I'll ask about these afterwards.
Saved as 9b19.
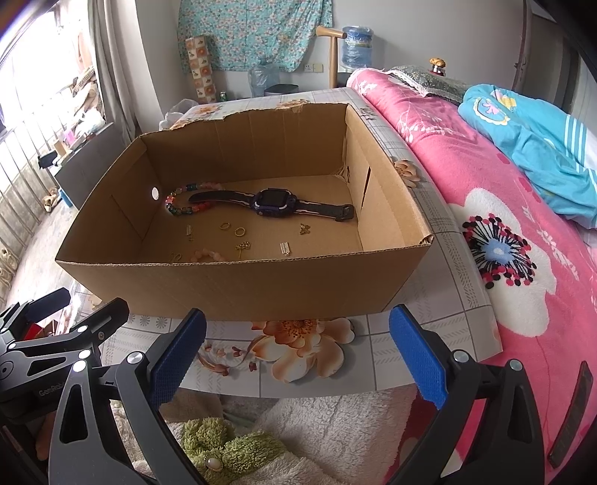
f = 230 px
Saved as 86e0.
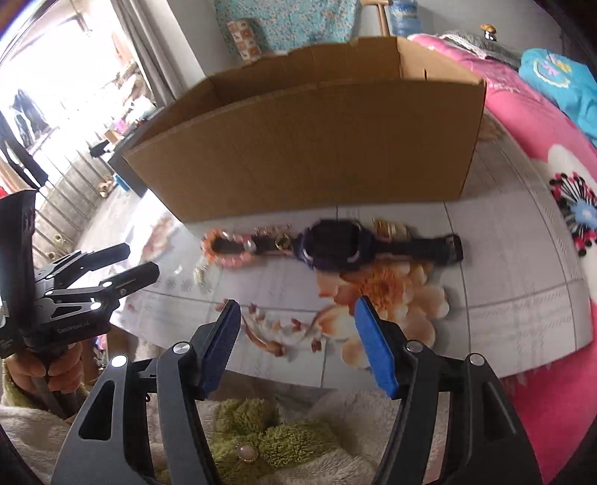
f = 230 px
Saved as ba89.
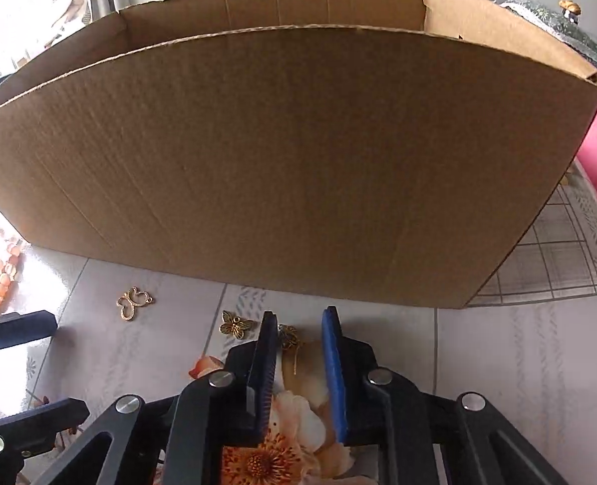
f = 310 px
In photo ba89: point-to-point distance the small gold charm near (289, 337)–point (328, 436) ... 1.8 inches
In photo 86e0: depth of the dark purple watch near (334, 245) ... 6.3 inches
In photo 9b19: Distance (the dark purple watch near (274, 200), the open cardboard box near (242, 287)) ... 6.4 inches
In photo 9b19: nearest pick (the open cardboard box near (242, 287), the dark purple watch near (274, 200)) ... the open cardboard box
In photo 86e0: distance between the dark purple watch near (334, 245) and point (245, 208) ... 3.7 inches
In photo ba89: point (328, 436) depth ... 4.0 inches
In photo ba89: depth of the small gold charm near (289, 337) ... 5.1 inches
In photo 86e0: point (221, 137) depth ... 5.3 inches
